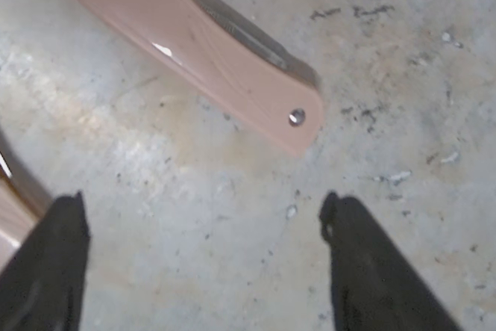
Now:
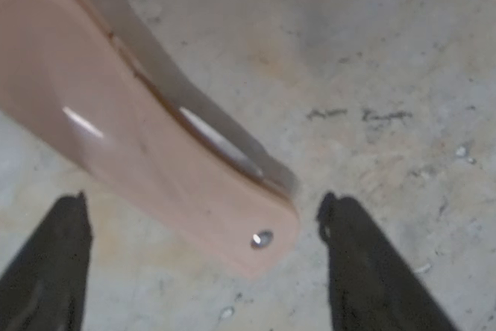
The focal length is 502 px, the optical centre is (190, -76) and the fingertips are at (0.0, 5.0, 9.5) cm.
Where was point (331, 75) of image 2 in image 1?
out of view
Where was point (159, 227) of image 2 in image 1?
[220, 123]
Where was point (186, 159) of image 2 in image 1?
[224, 49]
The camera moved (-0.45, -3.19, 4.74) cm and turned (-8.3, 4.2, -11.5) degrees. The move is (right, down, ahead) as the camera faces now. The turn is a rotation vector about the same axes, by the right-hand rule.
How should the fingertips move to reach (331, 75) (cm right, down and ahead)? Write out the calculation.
Same point in image 1: out of view, so can't triangulate
Estimated depth ≈ 11.4 cm
Right of the camera ≈ 3.2 cm
Down from the camera ≈ 3.2 cm
From the fingertips = (right, down, depth) − fingertips = (3.2, 3.2, 11.4) − (0.0, 5.0, 9.5) = (3.2, -1.8, 1.9) cm
Is that point where the fingertips would close? no
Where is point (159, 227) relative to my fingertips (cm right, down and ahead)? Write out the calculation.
Same point in image 1: (220, 123)
Lens distortion: small
Without the rotation = (220, 123) rotated by (8.3, -4.2, 11.5) degrees = (151, 42)
Shift in y = 42 − 227 = -185 px
Pixels from centre = 42 − (-76) = 118 px
Depth = (focal length × move down − pixels from centre × move ahead) / shift = (502 × (-3.19) − 118 × 4.74) / (-185) = (-1601.38 − 559.32) / (-185) = -2160.7 / (-185) = 11.7 cm
Right of the camera ≈ -0.7 cm
Down from the camera ≈ 6.6 cm
From the fingertips = (right, down, depth) − fingertips = (-0.7, 6.6, 11.7) − (0.0, 5.0, 9.5) = (-0.7, 1.6, 2.2) cm
Is that point where the fingertips would close? no
